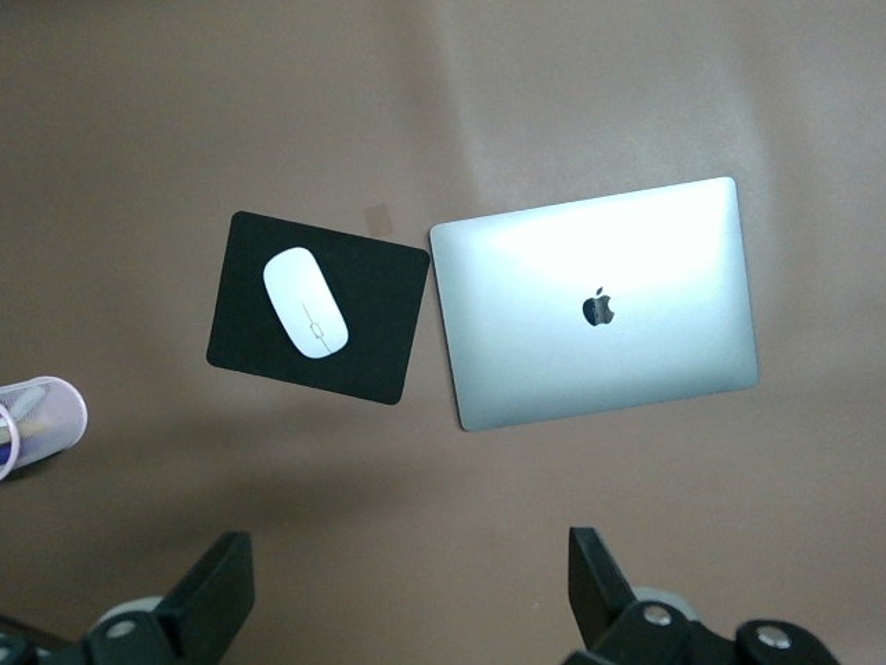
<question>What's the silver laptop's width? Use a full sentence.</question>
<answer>Side to side, the width of the silver laptop is about 21.0 cm.</answer>
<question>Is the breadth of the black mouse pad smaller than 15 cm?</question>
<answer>No.</answer>
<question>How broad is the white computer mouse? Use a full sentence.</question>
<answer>The span of the white computer mouse from edge to edge is 5.6 cm.</answer>
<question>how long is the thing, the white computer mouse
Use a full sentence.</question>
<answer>The actual length of the white computer mouse is close to 11.0 cm.</answer>
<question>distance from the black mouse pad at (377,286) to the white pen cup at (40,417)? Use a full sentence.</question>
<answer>The black mouse pad at (377,286) and the white pen cup at (40,417) sit about 34.7 cm from each other.</answer>
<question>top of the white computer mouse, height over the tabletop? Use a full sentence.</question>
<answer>The top of the white computer mouse is 2.6 cm above the tabletop.</answer>
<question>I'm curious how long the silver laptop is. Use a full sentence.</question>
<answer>The maximum extent of the silver laptop is roughly 30.1 cm.</answer>
